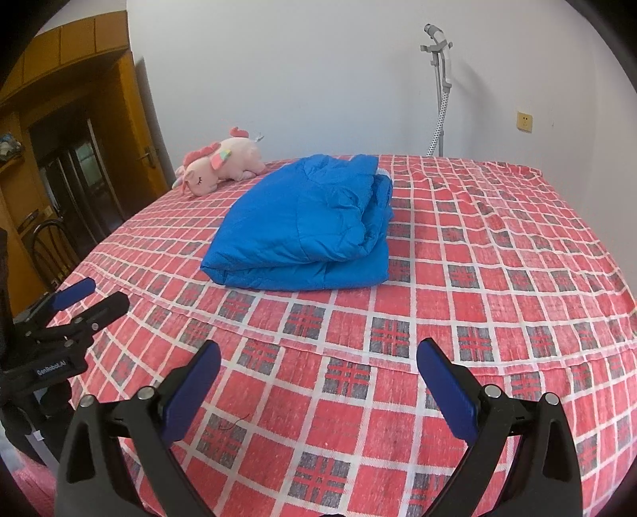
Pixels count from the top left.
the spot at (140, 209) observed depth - 192.4 centimetres
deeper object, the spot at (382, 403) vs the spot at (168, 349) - the spot at (168, 349)
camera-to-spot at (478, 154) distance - 90.9 centimetres
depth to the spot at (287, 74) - 94.7 centimetres
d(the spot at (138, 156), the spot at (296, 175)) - 195.8 centimetres
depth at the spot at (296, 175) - 36.2 centimetres
